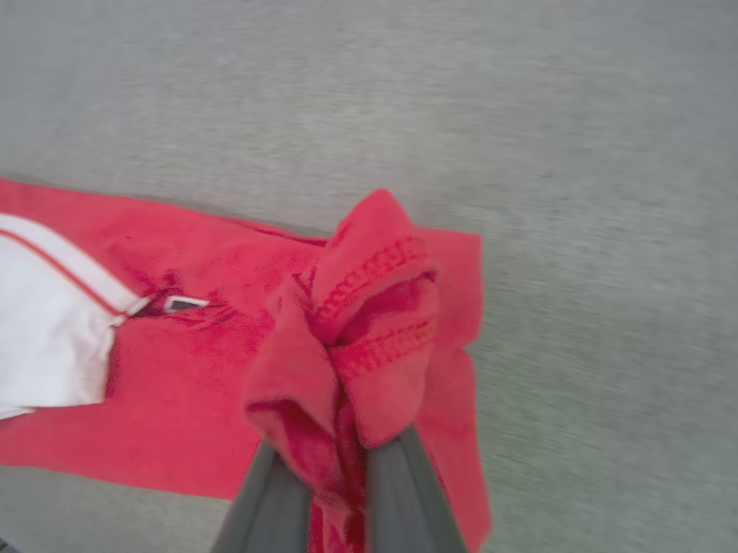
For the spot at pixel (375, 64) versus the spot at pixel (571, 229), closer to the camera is the spot at pixel (571, 229).
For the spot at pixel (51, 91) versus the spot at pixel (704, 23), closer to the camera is the spot at pixel (704, 23).
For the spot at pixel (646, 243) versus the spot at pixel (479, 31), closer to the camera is the spot at pixel (646, 243).
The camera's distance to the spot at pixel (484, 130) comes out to eighteen centimetres.
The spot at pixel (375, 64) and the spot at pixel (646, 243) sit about fourteen centimetres from each other.
